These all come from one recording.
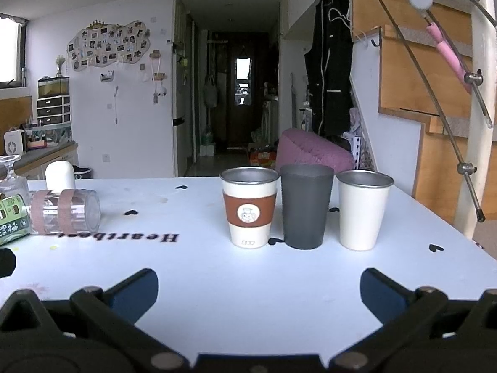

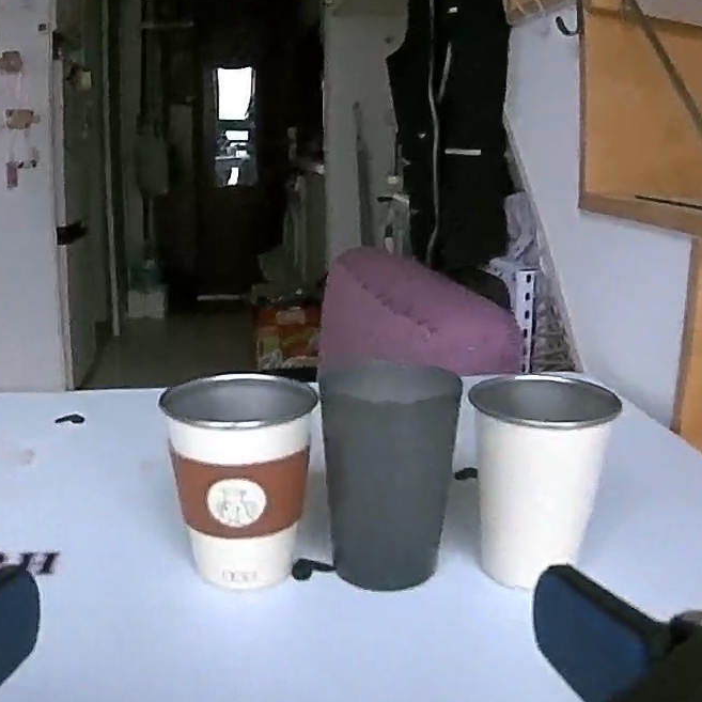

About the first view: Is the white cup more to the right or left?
right
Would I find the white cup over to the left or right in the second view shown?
left
